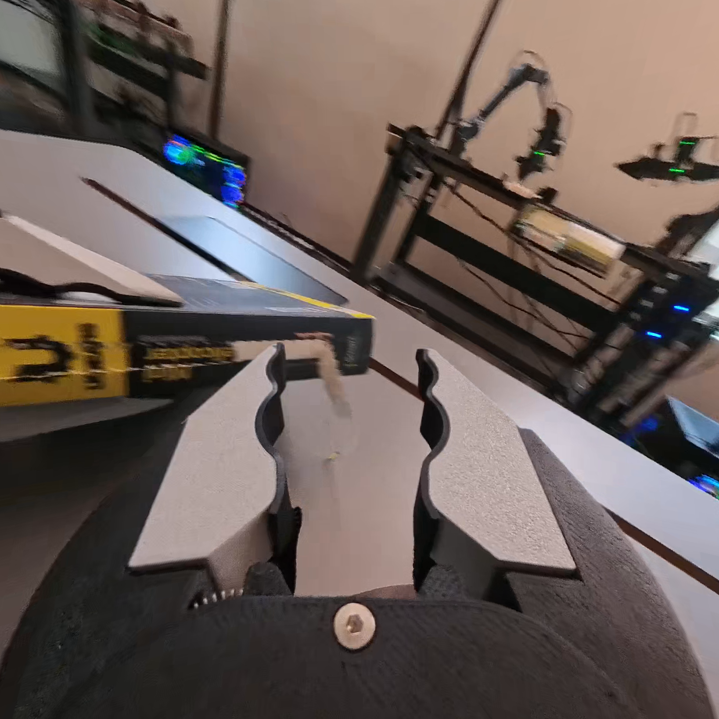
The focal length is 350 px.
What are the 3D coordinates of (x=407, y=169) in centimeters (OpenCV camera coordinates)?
(18.8, -72.5, 143.2)

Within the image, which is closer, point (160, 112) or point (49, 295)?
point (49, 295)

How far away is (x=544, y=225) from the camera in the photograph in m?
1.150

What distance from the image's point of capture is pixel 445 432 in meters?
0.092

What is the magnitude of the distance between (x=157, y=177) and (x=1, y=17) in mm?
3783

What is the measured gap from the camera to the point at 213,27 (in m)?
2.642

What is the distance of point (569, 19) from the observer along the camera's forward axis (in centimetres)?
186.4

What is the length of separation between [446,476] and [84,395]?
0.139m

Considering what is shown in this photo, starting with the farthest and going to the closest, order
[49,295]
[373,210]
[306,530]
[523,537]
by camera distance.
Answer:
[373,210] > [306,530] > [49,295] > [523,537]

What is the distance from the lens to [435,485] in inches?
2.97

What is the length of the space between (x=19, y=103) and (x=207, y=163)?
2.141 meters

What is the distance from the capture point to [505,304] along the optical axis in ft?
7.912

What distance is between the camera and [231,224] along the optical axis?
548 mm

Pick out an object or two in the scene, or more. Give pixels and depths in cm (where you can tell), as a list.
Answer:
- box (161, 346): 14.8 cm
- loose strip (335, 386): 18.2 cm
- dark mat (244, 254): 47.9 cm
- table (576, 456): 37.9 cm
- black rack (526, 259)

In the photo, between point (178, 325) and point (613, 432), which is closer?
point (178, 325)

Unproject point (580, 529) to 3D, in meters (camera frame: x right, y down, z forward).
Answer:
(0.043, 0.034, 0.067)

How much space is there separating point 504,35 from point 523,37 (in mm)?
96

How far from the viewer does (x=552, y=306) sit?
1.917 meters
